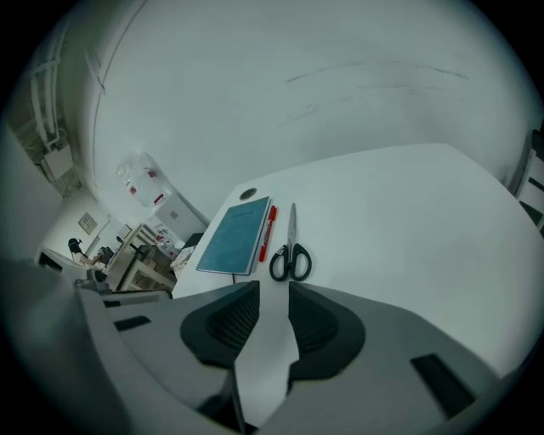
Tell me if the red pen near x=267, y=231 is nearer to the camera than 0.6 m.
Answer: Yes
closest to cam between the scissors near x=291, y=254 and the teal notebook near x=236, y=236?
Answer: The scissors
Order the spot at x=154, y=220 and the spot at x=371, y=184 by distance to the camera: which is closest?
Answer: The spot at x=371, y=184
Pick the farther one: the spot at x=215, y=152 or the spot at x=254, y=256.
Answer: The spot at x=215, y=152
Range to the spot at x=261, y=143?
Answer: 0.600 m
